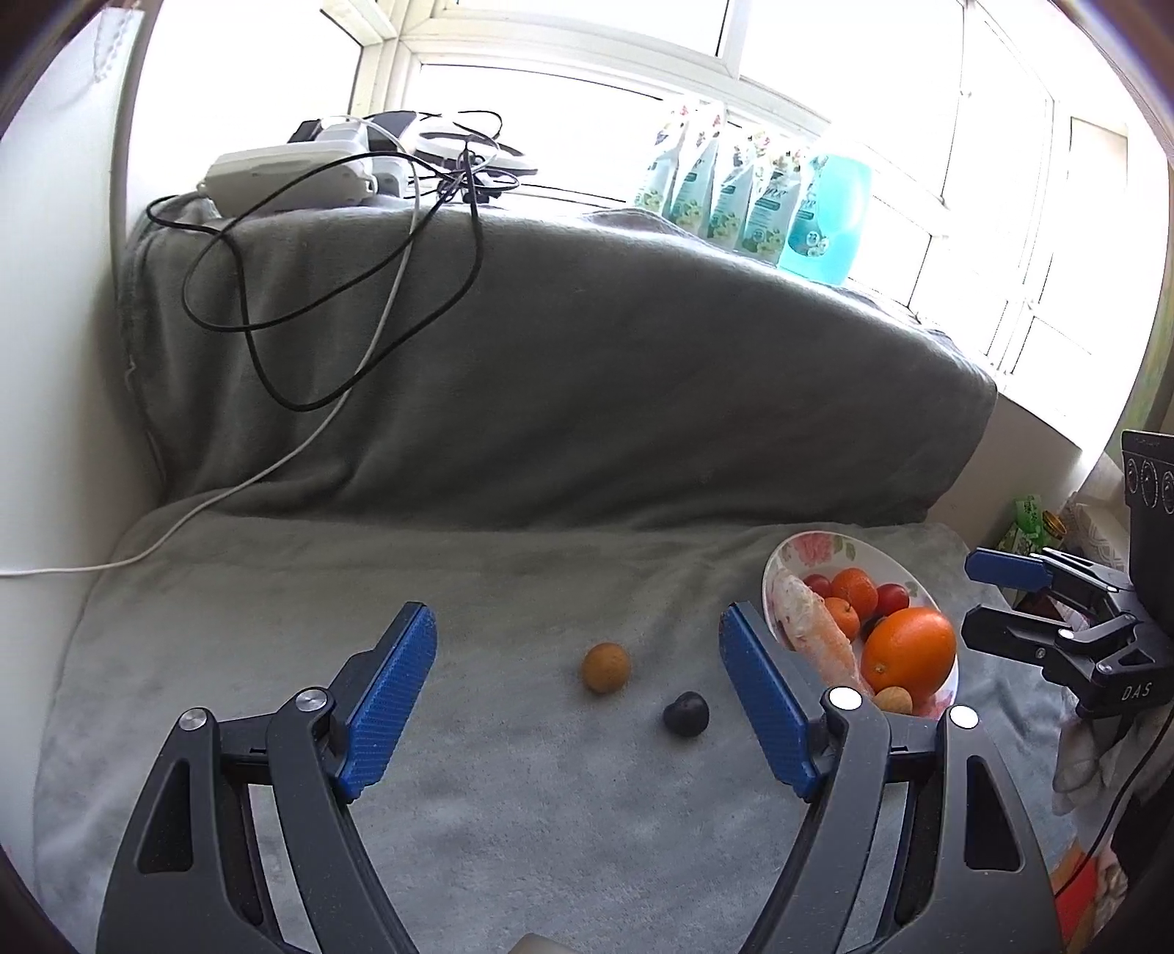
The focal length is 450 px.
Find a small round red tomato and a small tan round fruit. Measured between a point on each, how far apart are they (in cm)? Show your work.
Small round red tomato: pixel (890, 597), depth ≈ 26.7 cm
Small tan round fruit: pixel (605, 671), depth ≈ 21.4 cm
Offset in the image plane ≈ 21.6 cm
Depth offset = 26.7 - 21.4 = 5.3 cm
Distance = sqrt(offset in the image plane^2 + depth offset^2) = sqrt(21.6^2 + 5.3^2) = 22.2 cm
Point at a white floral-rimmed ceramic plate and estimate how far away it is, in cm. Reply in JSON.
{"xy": [817, 551], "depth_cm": 31.0}
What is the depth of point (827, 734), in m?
0.064
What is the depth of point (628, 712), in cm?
21.4
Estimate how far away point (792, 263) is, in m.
0.599
